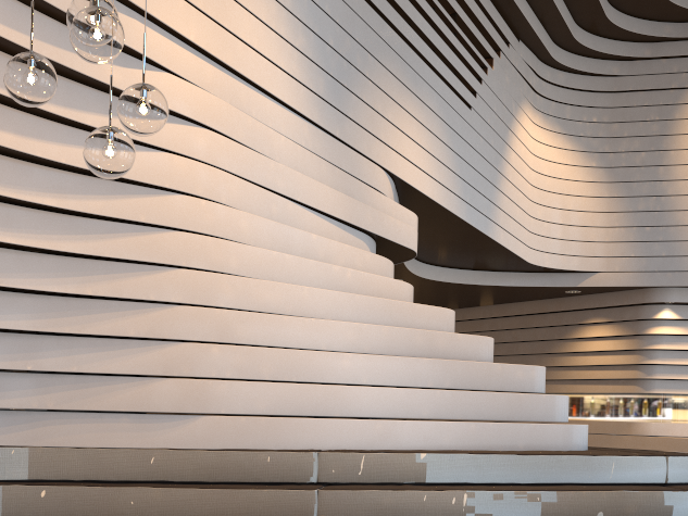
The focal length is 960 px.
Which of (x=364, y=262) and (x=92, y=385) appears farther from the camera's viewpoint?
(x=364, y=262)

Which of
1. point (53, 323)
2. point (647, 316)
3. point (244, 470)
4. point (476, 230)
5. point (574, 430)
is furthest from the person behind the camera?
point (647, 316)

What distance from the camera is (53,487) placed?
14.2 ft

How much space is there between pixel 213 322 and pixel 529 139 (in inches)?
291

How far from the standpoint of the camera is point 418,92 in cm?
791

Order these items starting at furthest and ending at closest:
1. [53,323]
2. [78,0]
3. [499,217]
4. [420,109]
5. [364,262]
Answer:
1. [499,217]
2. [420,109]
3. [364,262]
4. [53,323]
5. [78,0]

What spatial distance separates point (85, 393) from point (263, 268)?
3.98 ft

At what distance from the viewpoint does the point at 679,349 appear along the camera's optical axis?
12.2 m

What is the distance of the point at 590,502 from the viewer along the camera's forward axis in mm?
5136

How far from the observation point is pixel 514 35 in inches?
434

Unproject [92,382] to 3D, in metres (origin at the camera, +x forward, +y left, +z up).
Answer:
(4.50, 1.20, -0.59)

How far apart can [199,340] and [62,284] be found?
0.74m

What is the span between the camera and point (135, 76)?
14.7 feet

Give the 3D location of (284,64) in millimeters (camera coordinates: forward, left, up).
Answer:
(5726, 351, 1094)

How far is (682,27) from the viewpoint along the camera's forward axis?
12071 mm

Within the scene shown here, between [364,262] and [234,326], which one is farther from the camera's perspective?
[364,262]

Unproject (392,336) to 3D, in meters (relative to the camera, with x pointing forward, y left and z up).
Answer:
(5.60, -0.28, -0.45)

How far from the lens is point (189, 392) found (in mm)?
4659

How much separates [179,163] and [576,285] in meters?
8.11

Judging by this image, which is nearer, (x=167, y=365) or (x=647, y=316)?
(x=167, y=365)

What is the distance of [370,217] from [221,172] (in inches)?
73.4

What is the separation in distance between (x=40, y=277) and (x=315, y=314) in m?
1.62

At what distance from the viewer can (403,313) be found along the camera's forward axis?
590 cm
